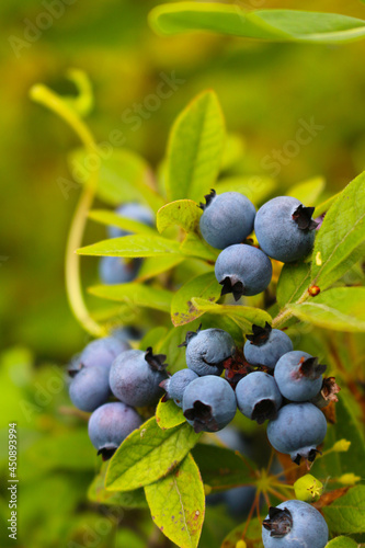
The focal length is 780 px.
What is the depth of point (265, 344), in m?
0.107
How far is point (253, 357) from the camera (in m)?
0.108
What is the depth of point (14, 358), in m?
0.189
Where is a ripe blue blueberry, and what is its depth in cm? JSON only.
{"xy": [285, 229], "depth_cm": 11.0}
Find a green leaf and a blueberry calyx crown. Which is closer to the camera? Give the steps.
Green leaf: at (195, 148), depth ≈ 13.8 cm
Blueberry calyx crown: at (278, 522), depth ≈ 10.4 cm
Comparison: 10.4 < 13.8
Closer: blueberry calyx crown
